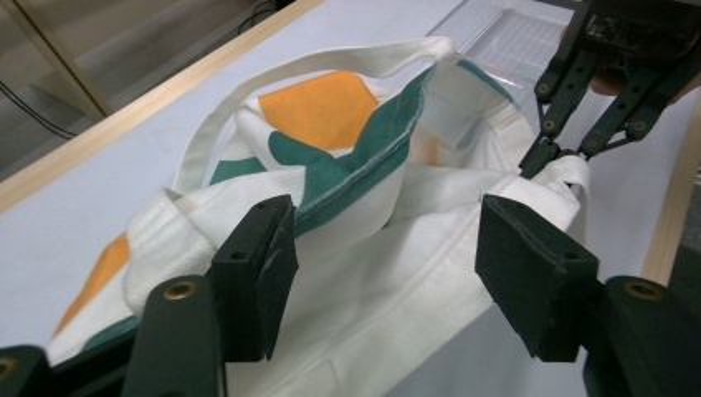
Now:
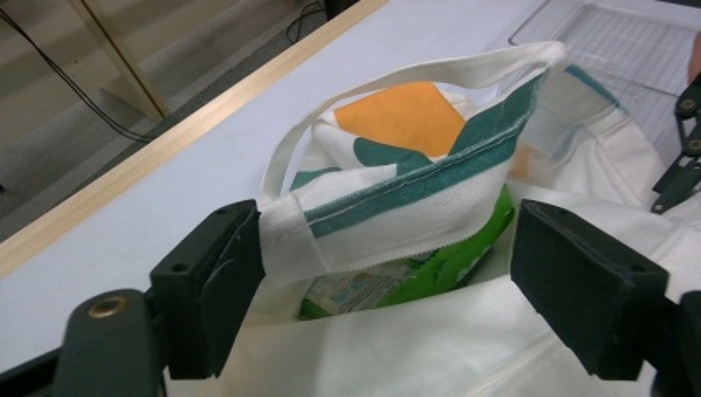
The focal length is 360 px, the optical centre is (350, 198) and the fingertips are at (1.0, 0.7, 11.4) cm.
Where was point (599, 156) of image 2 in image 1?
[495, 146]
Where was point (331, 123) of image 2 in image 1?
[255, 110]
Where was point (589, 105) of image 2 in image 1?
[486, 98]
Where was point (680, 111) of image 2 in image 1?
[538, 95]
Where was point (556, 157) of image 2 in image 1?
[461, 147]
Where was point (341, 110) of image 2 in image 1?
[266, 96]
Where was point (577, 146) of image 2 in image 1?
[479, 137]
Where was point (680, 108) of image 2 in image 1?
[538, 92]
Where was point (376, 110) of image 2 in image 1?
[301, 98]
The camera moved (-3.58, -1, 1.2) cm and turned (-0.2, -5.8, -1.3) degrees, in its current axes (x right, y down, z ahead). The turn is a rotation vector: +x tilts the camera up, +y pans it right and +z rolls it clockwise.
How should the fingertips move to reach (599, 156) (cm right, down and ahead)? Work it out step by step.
In image 1: (495, 146)
Lens distortion: small
With the camera's turn undone = (495, 146) rotated by (0.2, 5.8, 1.3) degrees = (541, 146)
Shift in x = 541 − 599 = -58 px
Pixels from centre = 541 − 350 = 191 px
Depth = (focal length × move right − pixels from centre × move ahead) ÷ shift = (360 × (-3.58) − 191 × 1.2) ÷ (-58) = (-1288.8 − 229.2) ÷ (-58) = -1518 ÷ (-58) = 26.2 cm
Right of the camera ≈ 18.3 cm
Down from the camera ≈ -3.1 cm
Offset = (right, down, depth) − fingertips = (18.3, -3.1, 26.2) − (1.0, 0.7, 11.4) = (17.3, -3.8, 14.8) cm
Between the fingers? no
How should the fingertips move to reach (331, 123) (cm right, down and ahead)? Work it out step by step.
In image 1: (255, 110)
Lens distortion: small
With the camera's turn undone = (255, 110) rotated by (0.2, 5.8, 1.3) degrees = (295, 109)
Shift in x = 295 − 331 = -36 px
Pixels from centre = 295 − 350 = -55 px
Depth = (focal length × move right − pixels from centre × move ahead) ÷ shift = (360 × (-3.58) − (-55) × 1.2) ÷ (-36) = (-1288.8 − (-66)) ÷ (-36) = -1222.8 ÷ (-36) = 34.0 cm
Right of the camera = (x − centre x) × depth ÷ focal length = (331 − 350) × 34.0 ÷ 360 = -1.8 cm
Down from the camera = (y − centre y) × depth ÷ focal length = (123 − 198) × 34.0 ÷ 360 = -7.1 cm
Offset = (right, down, depth) − fingertips = (-1.8, -7.1, 34.0) − (1.0, 0.7, 11.4) = (-2.8, -7.8, 22.6) cm
Between the fingers? no
